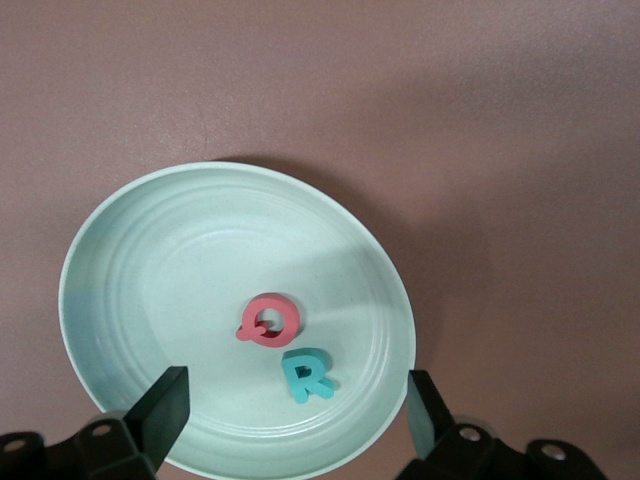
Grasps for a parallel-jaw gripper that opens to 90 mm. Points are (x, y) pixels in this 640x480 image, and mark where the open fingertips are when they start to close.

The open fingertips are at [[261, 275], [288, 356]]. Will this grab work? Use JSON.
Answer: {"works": false, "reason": "blocked"}

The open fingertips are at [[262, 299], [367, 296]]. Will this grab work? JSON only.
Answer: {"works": false, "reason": "slips"}

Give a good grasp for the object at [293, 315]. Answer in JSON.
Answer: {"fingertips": [[229, 298], [313, 338]]}

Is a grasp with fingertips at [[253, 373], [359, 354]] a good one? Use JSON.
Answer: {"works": true}

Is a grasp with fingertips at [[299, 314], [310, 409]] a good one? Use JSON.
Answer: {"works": false, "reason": "blocked"}

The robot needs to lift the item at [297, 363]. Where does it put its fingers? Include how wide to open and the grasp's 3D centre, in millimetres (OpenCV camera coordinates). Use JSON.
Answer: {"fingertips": [[272, 381], [346, 366]], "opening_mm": 48, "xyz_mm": [-9, 80, 237]}

